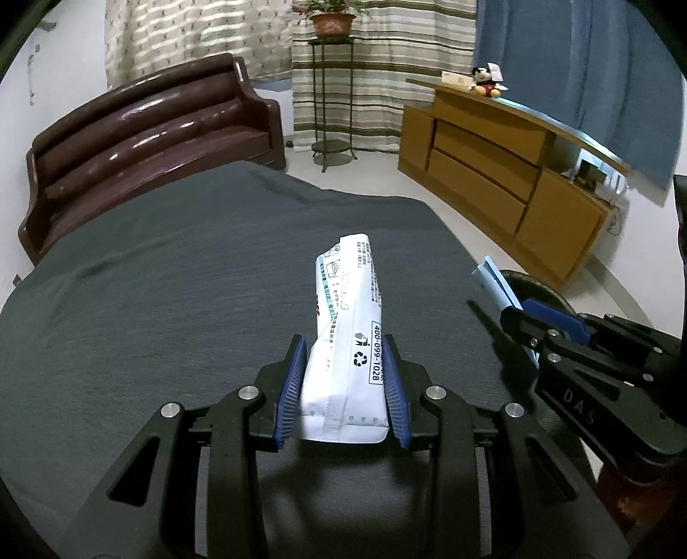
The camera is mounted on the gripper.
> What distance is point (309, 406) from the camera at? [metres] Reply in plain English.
I'd say 0.092 m.
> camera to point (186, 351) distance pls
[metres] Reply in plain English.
0.163 m.
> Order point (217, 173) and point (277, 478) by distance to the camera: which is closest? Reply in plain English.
That's point (277, 478).
